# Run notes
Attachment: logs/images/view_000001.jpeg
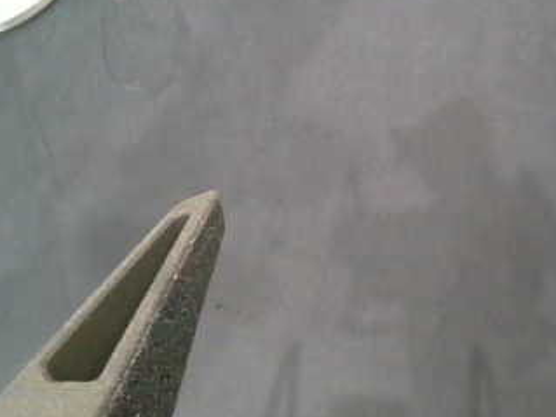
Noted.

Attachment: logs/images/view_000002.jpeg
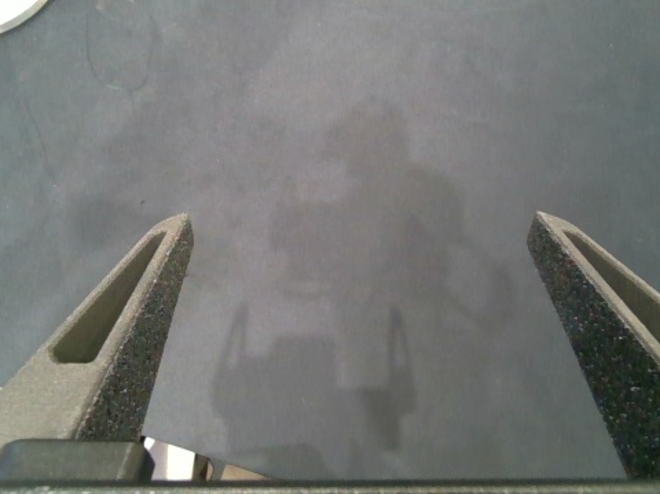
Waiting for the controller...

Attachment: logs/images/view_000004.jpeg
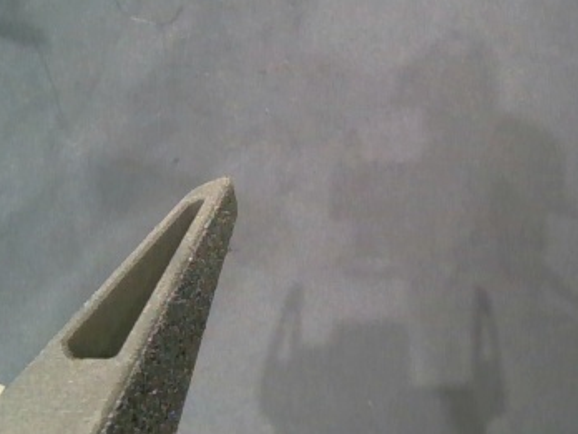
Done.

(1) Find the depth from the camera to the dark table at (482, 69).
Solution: The estimated depth of the dark table at (482, 69) from the camera is 30.5 centimeters.
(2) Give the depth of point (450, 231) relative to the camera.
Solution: From the viewpoint of this photo, point (450, 231) is 29.2 centimeters away.
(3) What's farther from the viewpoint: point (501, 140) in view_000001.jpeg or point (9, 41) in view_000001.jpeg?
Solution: Looking at point (501, 140) in view_000001.jpeg and point (9, 41) in view_000001.jpeg, the one further back is point (9, 41) in view_000001.jpeg.
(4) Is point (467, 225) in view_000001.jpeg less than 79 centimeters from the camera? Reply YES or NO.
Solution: YES.
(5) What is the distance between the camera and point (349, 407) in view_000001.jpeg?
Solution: Along the camera's viewing axis, point (349, 407) in view_000001.jpeg is 29.7 centimeters out.
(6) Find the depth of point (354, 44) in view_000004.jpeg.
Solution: The camera sees point (354, 44) in view_000004.jpeg at a depth of 31.6 centimeters.
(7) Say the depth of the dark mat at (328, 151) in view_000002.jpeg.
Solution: In camera coordinates, the dark mat at (328, 151) in view_000002.jpeg has a depth of 31.6 centimeters.
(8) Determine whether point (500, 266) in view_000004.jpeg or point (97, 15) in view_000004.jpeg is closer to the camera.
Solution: Between point (500, 266) in view_000004.jpeg and point (97, 15) in view_000004.jpeg, the one closer to the camera is point (500, 266) in view_000004.jpeg.
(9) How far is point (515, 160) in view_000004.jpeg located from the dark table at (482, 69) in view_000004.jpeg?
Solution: The distance from point (515, 160) in view_000004.jpeg to the dark table at (482, 69) in view_000004.jpeg is 5.9 centimeters.
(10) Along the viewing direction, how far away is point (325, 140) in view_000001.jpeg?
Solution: The depth at point (325, 140) in view_000001.jpeg is 34.3 centimeters.
